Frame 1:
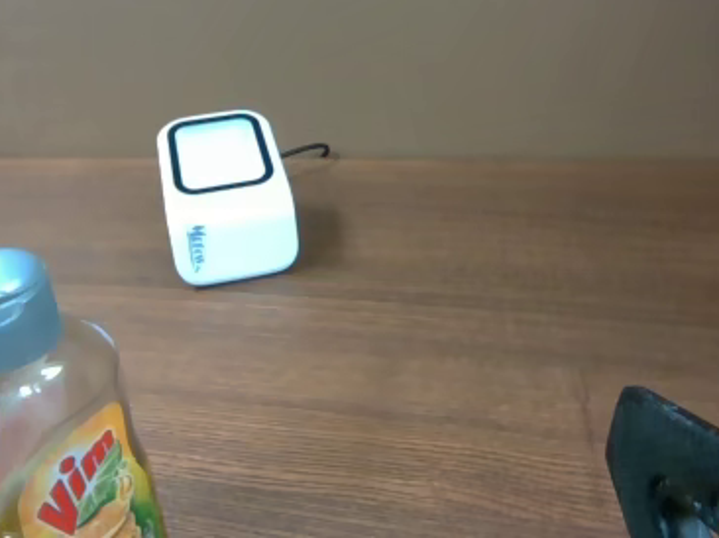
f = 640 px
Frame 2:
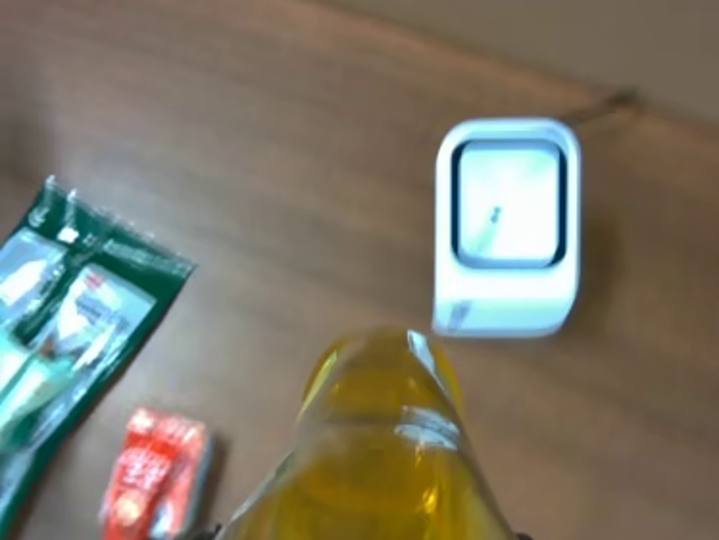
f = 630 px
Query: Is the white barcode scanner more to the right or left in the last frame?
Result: right
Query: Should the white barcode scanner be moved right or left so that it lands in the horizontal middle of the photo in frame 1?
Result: right
